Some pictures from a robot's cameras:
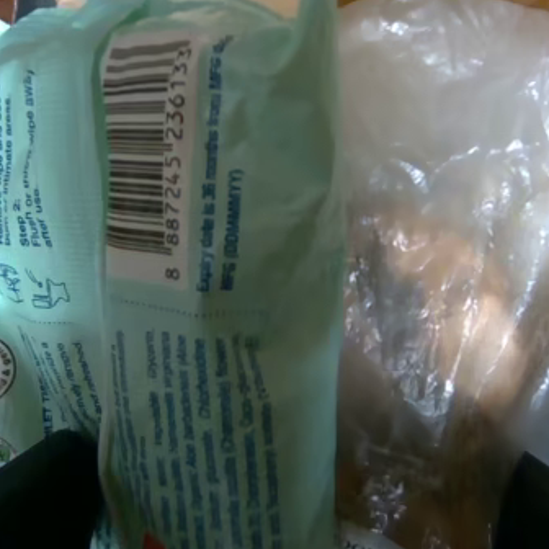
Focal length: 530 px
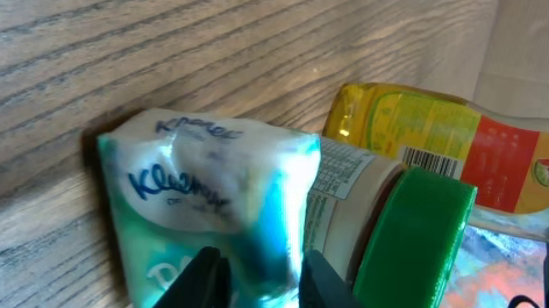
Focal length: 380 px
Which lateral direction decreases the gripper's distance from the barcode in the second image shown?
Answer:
Right.
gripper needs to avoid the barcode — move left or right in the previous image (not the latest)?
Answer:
Right.
